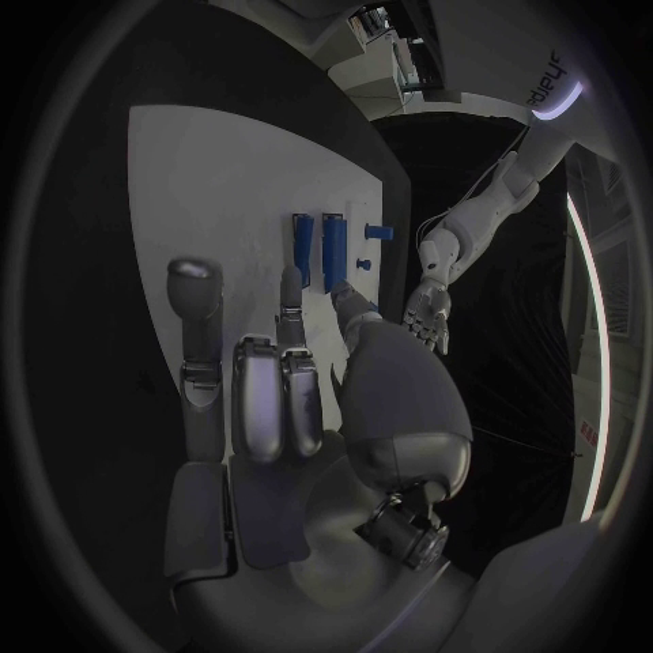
pixel x=338, y=121 range from camera - 7.1 inches
distance camera to pixel x=280, y=203 - 5.6 inches
distance camera to pixel x=165, y=427 - 3.7 inches
